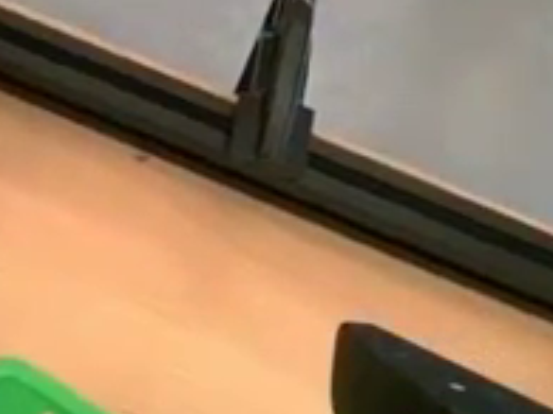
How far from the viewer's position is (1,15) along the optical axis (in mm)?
307

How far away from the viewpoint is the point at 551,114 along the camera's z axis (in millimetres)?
1328

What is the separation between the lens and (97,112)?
12.39 inches

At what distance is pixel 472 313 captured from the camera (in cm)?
32.9

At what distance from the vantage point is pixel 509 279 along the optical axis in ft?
1.067

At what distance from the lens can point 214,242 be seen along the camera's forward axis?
0.314 meters

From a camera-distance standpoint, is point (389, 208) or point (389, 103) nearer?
point (389, 208)

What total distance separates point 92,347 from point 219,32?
3.275 feet

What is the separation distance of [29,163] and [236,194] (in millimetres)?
72

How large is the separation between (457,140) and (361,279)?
0.972 m

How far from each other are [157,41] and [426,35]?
37.6cm

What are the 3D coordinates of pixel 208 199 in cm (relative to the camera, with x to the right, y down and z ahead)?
(-2.4, -0.3, 32.0)

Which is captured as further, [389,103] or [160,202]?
[389,103]

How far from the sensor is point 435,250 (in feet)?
1.059

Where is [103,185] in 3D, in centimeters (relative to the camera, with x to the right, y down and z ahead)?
(-5.9, -0.7, 31.1)

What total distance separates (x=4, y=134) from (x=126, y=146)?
4.3cm

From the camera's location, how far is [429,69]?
131.0cm

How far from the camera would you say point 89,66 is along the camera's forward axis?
1.017ft

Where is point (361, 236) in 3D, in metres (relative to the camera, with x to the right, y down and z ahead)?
(0.027, 0.010, 0.326)

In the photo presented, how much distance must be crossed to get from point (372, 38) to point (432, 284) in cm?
101.7
